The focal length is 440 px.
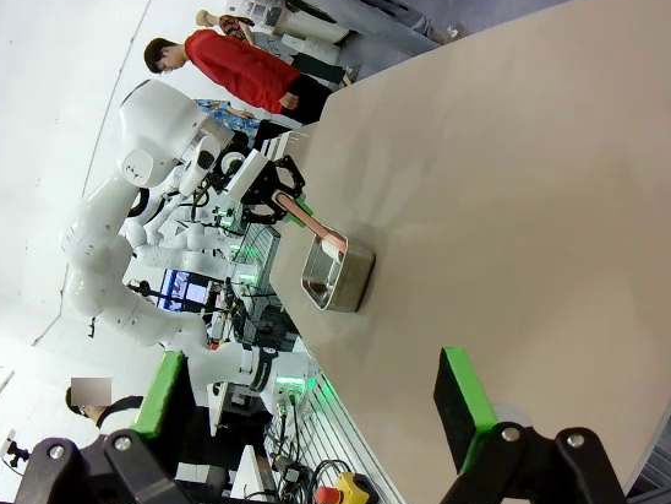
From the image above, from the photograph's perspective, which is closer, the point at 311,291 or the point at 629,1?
the point at 629,1

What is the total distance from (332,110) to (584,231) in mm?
942

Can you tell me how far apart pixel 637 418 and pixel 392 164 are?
57.5cm

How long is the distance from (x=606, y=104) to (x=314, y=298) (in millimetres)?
562

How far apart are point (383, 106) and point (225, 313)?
2079mm

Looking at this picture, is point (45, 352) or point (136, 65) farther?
point (136, 65)

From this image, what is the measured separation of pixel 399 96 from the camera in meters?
0.79

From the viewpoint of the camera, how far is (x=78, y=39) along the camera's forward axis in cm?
382.6

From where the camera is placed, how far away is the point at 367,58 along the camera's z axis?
403.9 centimetres

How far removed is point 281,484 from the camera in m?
1.10

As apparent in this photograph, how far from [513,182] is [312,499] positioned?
877 mm

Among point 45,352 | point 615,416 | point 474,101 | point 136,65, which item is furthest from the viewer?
point 136,65

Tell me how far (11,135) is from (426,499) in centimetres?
510.5

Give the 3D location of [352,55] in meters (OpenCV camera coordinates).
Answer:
(0.194, -2.175, 4.595)

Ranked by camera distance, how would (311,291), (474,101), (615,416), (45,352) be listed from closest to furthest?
(615,416) < (474,101) < (311,291) < (45,352)

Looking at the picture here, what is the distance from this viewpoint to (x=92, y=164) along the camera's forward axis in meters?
4.12

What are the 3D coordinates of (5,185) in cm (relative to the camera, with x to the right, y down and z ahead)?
(-354.8, -70.0, 379.6)

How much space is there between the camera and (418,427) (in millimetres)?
478

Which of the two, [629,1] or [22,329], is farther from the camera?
[22,329]

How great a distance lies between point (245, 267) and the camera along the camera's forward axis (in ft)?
7.51

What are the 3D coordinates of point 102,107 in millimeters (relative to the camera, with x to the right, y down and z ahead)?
(-2459, -1524, 4057)

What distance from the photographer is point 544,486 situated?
0.290 ft

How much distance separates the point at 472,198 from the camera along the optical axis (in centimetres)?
51.0
